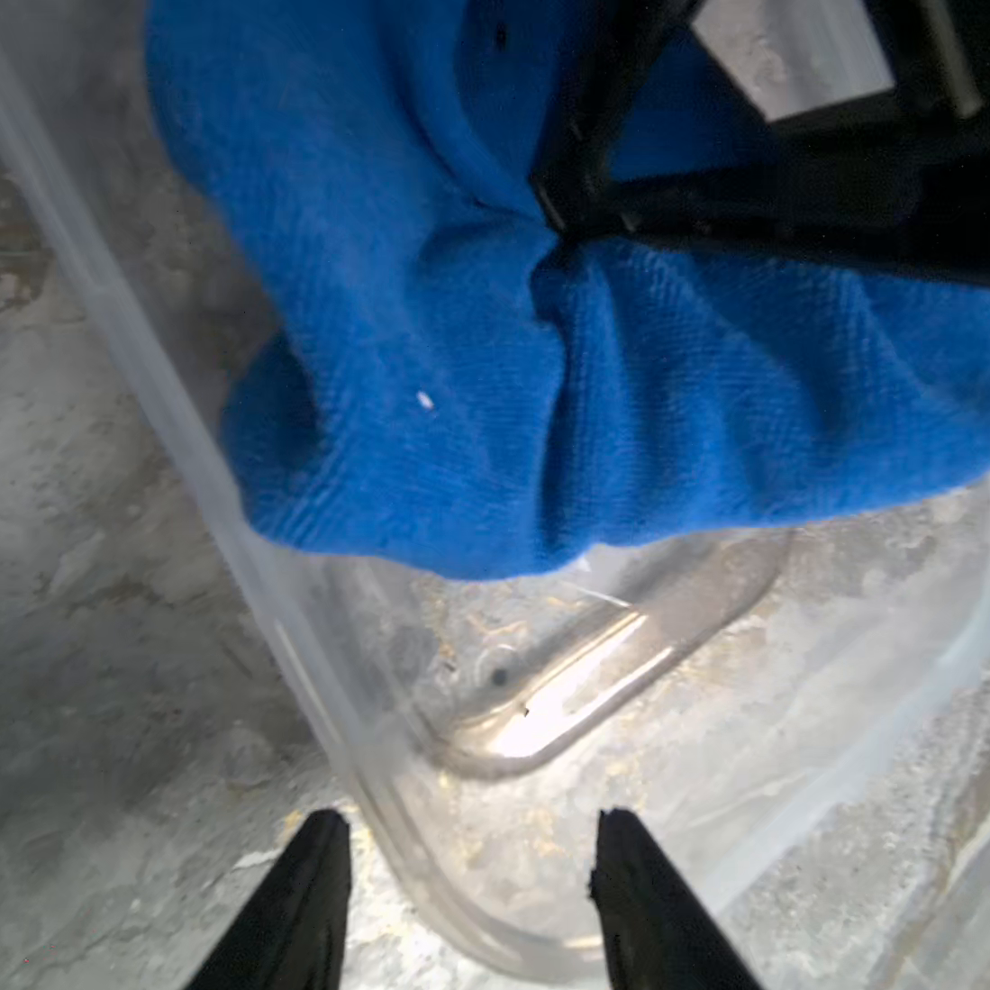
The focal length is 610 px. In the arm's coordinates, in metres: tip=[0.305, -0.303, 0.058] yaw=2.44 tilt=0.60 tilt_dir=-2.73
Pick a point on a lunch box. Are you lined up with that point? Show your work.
Lunch box: pixel (524, 734)
Spot straight below the gripper: (420, 755)
Gap right in the picture ≈ 0.026 m
Gap up in the picture ≈ 0.002 m
Picture right, in the arm's axes = (cos(yaw), sin(yaw)) = (cos(2.44), sin(2.44)) = (-0.764, 0.645)
Picture up, in the arm's axes = (-sin(yaw), cos(yaw)) = (-0.645, -0.764)
Move = gap right * picture right + gap up * picture up = 0.026 * (-0.764, 0.645) + 0.002 * (-0.645, -0.764) = (-0.021, 0.015) m
Target = tip + move = (0.305, -0.303) + (-0.021, 0.015) = (0.284, -0.288) m
Length of the move = sqrt((-0.021)^2 + 0.015^2) = 0.026 m
Lined up (within 0.02 m)? 0.026 >= 0.02, so no
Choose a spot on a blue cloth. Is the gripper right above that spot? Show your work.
Blue cloth: pixel (467, 416)
Spot straight below the gripper: (420, 755)
Gap right in the picture ≈ -0.002 m
Gap up in the picture ≈ 0.064 m
Picture right, in the arm's axes = (cos(yaw), sin(yaw)) = (cos(2.44), sin(2.44)) = (-0.764, 0.645)
Picture up, in the arm's axes = (-sin(yaw), cos(yaw)) = (-0.645, -0.764)
Move = gap right * picture right + gap up * picture up = -0.002 * (-0.764, 0.645) + 0.064 * (-0.645, -0.764) = (-0.040, -0.050) m
Target = tip + move = (0.305, -0.303) + (-0.040, -0.050) = (0.265, -0.353) m
Length of the move = sqrt((-0.040)^2 + (-0.050)^2) = 0.064 m
Lined up (within 0.02 m)? 0.064 >= 0.02, so no
